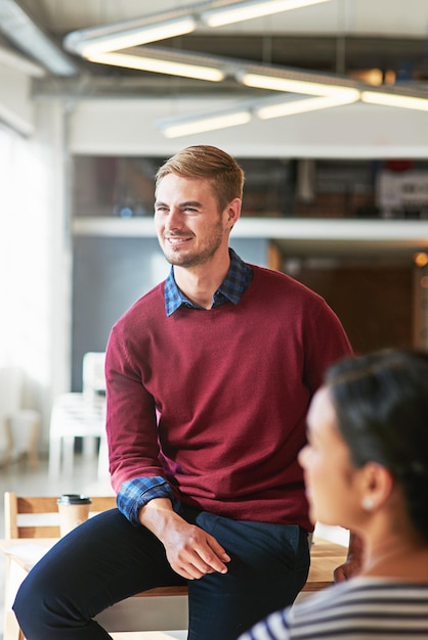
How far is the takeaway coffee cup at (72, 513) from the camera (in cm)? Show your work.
Edge pixels: (62, 494), (62, 537)
Real size ≈ 10.7 cm
Apparent size = 537 − 494 = 43 px
Focal length ≈ 980 px
Depth = focal length × real size / apparent size = 980 × 10.7 / 43 = 243.9 cm
